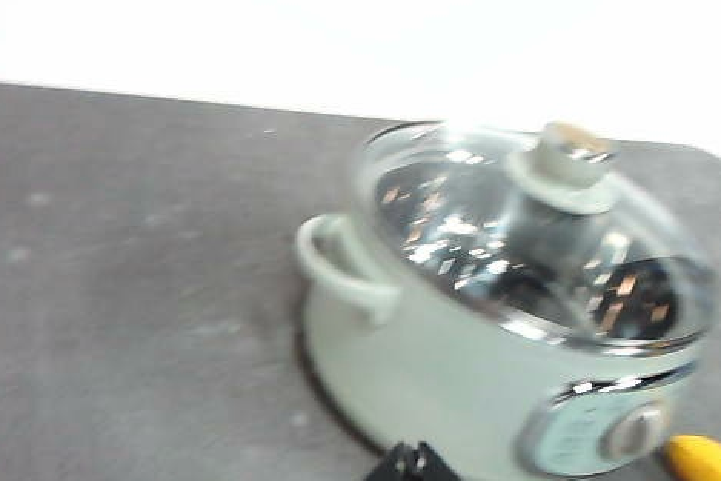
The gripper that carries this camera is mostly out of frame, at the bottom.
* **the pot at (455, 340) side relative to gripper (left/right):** Right.
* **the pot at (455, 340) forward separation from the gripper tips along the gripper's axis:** 210 mm.
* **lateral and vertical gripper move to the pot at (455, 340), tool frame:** Right: 22 mm, down: 58 mm.
